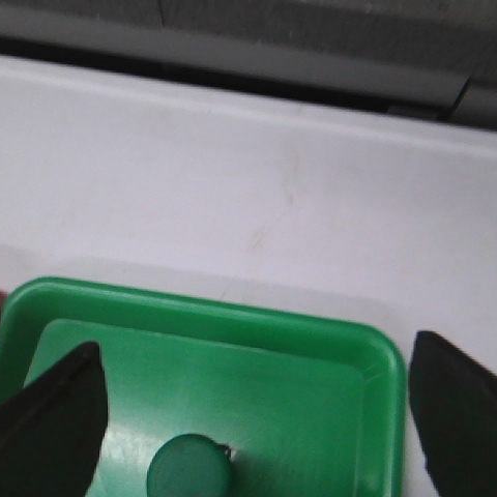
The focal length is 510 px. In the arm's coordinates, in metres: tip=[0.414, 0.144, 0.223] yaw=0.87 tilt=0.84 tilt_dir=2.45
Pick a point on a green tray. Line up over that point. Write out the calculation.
Green tray: pixel (301, 392)
Where the gripper would land: (268, 457)
Error right in the picture ≈ 0.021 m
Error up in the picture ≈ 0.036 m
Picture right, in the arm's axes = (cos(yaw), sin(yaw)) = (cos(0.87), sin(0.87)) = (0.645, 0.764)
Picture up, in the arm's axes = (-sin(yaw), cos(yaw)) = (-0.764, 0.645)
Move = error right × picture right + error up × picture up = 0.021 × (0.645, 0.764) + 0.036 × (-0.764, 0.645) = (-0.014, 0.039) m
Target = tip + move = (0.414, 0.144) + (-0.014, 0.039) = (0.400, 0.183) m
Length of the move = √((-0.014)² + 0.039²) = 0.041 m
Lined up before the move (within 0.02 m)? 0.041 ≥ 0.02, so no
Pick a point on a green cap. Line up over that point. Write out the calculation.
Green cap: pixel (191, 466)
Where the gripper would land: (268, 457)
Error right in the picture ≈ -0.035 m
Error up in the picture ≈ -0.010 m
Picture right, in the arm's axes = (cos(yaw), sin(yaw)) = (cos(0.87), sin(0.87)) = (0.645, 0.764)
Picture up, in the arm's axes = (-sin(yaw), cos(yaw)) = (-0.764, 0.645)
Move = error right × picture right + error up × picture up = -0.035 × (0.645, 0.764) + (-0.010) × (-0.764, 0.645) = (-0.015, -0.033) m
Target = tip + move = (0.414, 0.144) + (-0.015, -0.033) = (0.399, 0.111) m
Length of the move = √((-0.015)² + (-0.033)²) = 0.036 m
Lined up before the move (within 0.02 m)? 0.036 ≥ 0.02, so no
